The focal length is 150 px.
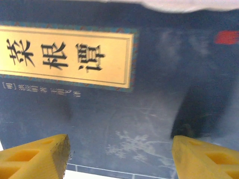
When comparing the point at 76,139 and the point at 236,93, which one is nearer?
the point at 236,93

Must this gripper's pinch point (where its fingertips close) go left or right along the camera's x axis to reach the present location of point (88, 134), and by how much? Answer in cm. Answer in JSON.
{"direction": "left", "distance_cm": 2.3}

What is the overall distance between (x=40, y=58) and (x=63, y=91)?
0.073 feet

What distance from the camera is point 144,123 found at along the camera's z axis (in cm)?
9.3

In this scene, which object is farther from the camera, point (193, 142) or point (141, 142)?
point (141, 142)

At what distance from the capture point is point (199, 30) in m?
0.07

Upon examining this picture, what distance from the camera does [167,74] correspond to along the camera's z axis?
7.8cm

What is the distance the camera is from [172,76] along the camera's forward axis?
78 millimetres

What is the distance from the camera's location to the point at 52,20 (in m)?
0.07

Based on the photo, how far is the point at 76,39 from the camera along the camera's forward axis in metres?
0.07

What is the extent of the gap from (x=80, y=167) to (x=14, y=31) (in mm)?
109

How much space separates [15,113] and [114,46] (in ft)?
0.28

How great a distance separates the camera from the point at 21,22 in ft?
0.25

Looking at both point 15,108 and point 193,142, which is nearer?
point 193,142

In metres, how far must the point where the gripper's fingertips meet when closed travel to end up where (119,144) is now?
0.01

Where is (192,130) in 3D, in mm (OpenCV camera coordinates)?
(46, 26, 90)

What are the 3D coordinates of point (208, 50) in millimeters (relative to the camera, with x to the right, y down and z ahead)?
(43, -19, 70)

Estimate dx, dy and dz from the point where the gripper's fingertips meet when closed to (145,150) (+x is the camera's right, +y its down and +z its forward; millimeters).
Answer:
(17, 10, 9)

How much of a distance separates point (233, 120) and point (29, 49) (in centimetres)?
12.3

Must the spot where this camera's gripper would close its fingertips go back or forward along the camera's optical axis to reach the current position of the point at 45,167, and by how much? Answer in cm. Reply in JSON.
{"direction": "back", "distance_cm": 2.7}

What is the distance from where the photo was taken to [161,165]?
107mm

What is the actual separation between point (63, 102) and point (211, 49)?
8.8 centimetres

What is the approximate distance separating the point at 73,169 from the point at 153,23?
0.13 m

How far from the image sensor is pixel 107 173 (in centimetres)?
12.0

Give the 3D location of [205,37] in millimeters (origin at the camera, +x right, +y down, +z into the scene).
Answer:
(41, -24, 68)
